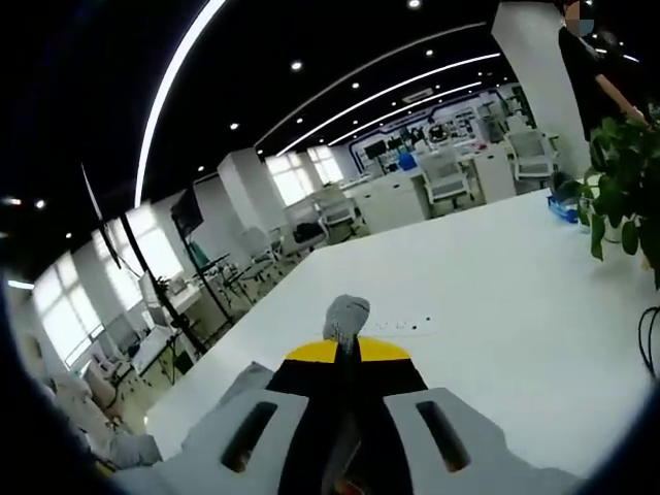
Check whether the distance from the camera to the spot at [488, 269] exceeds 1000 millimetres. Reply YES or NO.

NO

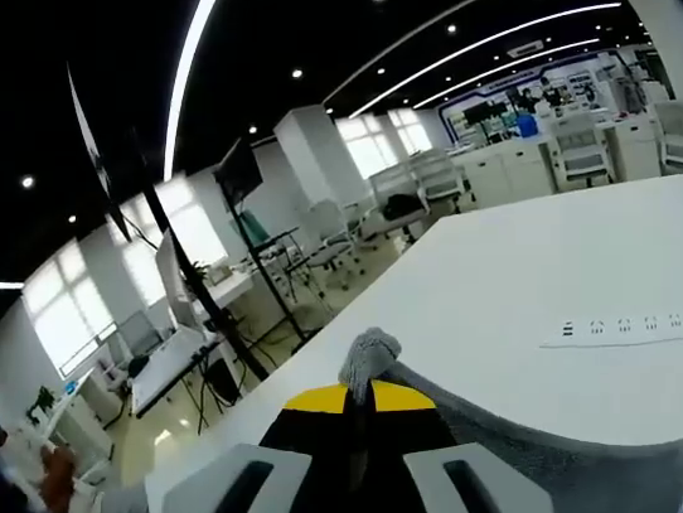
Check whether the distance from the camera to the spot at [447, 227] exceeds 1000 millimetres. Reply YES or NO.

NO

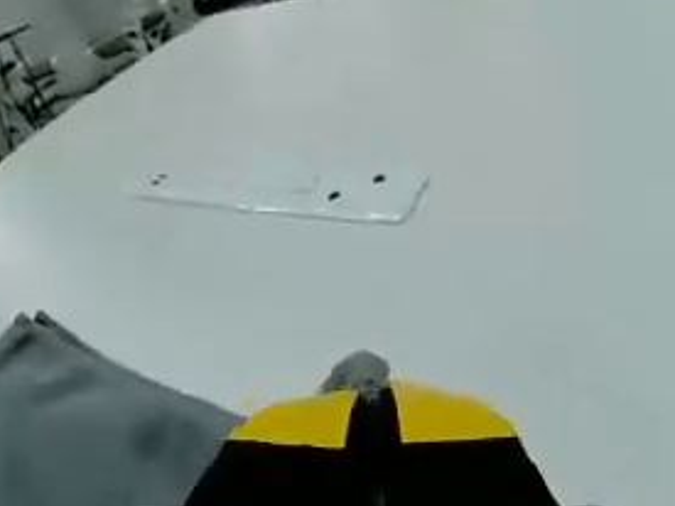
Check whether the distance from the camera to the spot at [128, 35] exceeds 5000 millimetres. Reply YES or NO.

NO

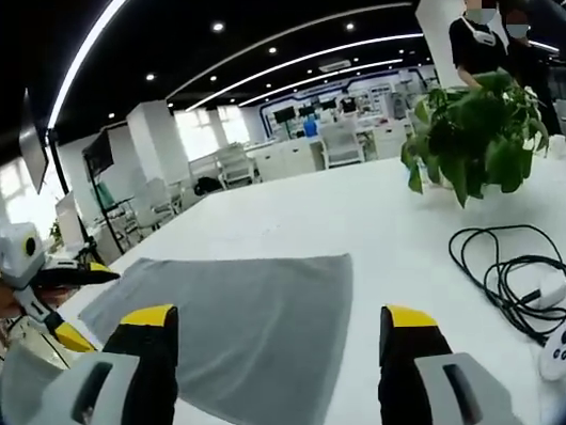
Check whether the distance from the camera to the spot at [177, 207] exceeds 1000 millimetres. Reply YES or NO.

YES

